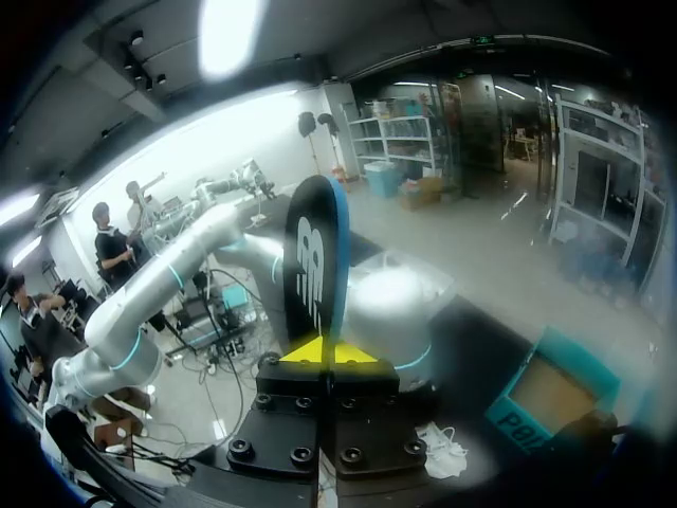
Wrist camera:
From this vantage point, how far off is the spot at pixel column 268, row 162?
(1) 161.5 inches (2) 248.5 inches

1

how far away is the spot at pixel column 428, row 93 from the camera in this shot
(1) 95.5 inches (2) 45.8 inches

1

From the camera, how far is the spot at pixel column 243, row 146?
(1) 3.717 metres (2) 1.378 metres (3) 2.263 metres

1

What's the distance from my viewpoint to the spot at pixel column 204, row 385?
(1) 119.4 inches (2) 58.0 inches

2

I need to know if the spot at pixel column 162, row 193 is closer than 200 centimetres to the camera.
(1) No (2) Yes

1

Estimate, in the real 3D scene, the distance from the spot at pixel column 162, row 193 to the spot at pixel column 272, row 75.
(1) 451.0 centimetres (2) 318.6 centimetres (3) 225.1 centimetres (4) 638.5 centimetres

2

